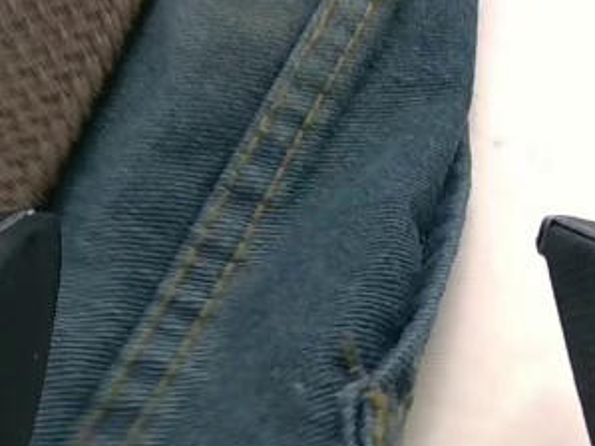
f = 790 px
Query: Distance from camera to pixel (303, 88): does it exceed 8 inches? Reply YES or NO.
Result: NO
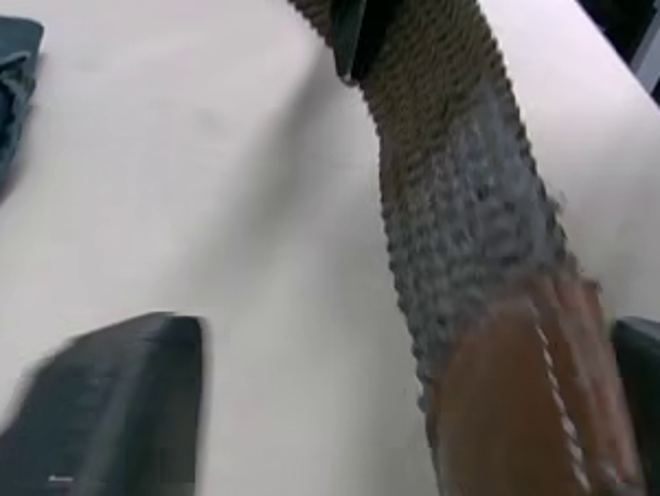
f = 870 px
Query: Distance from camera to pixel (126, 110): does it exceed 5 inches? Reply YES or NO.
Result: YES
